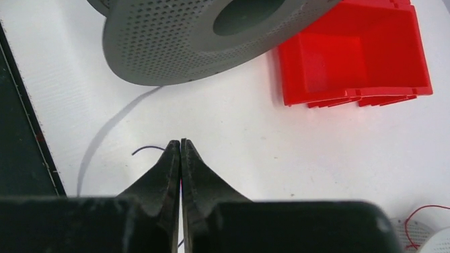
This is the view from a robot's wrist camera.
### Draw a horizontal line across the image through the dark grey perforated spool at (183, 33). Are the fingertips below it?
Yes.

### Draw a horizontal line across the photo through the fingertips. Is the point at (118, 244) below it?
Yes.

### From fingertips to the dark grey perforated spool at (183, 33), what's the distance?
I'd put it at 7.0 cm.

